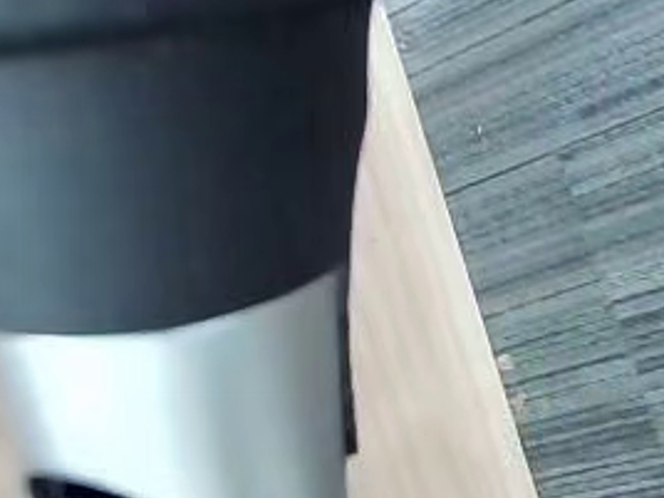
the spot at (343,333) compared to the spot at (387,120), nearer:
the spot at (343,333)
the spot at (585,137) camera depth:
59 centimeters
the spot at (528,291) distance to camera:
63 centimeters
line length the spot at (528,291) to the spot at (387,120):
19 centimeters
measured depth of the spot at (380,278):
64 centimeters
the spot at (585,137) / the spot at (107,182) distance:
59 centimeters
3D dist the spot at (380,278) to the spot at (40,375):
58 centimeters
